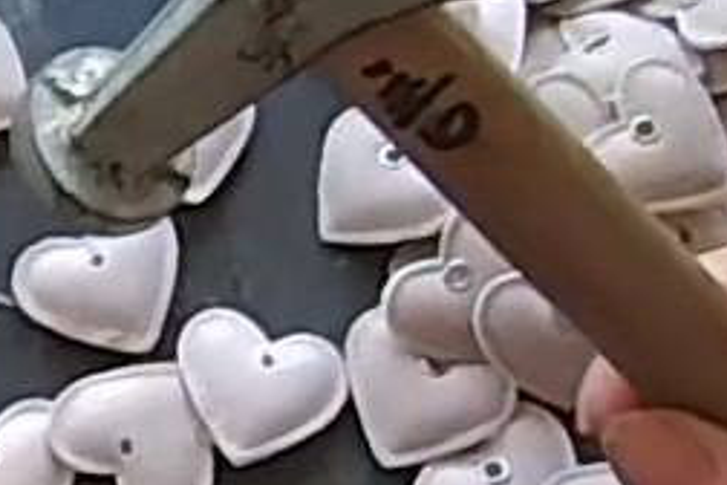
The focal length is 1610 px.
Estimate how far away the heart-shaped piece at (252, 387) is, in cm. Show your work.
Edge pixels: (182, 380), (348, 381)
Actual span ~ 3.3 cm
Span in pixels = sqrt((348 - 182)**2 + (381 - 380)**2) = 166 px
Depth = focal length * actual span / span in pixels = 1610 * 3.3 / 166 = 32.0 cm
